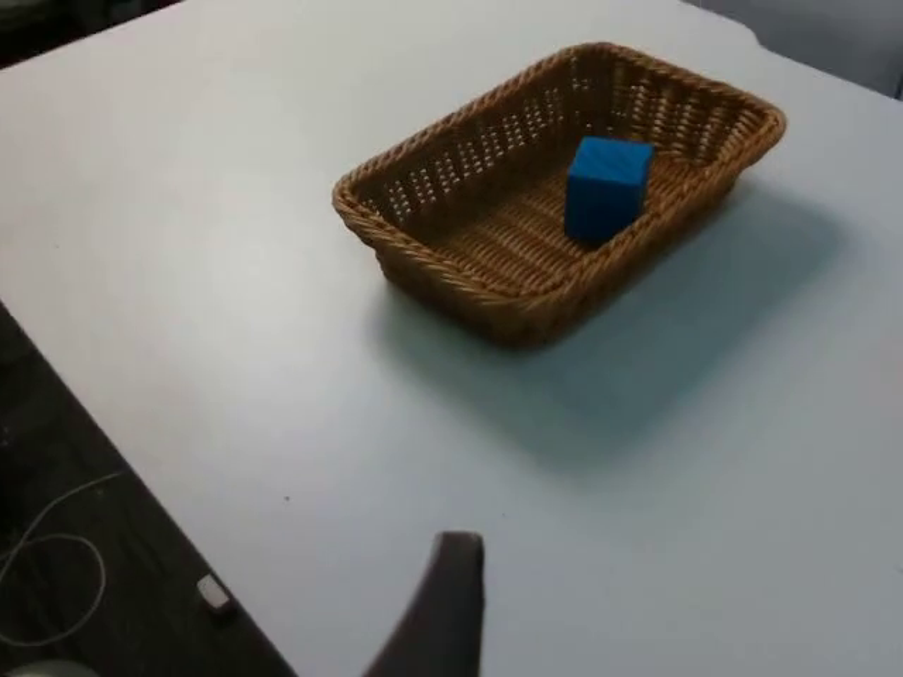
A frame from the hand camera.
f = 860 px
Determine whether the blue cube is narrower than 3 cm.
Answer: no
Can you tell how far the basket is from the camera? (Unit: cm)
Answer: 52.8
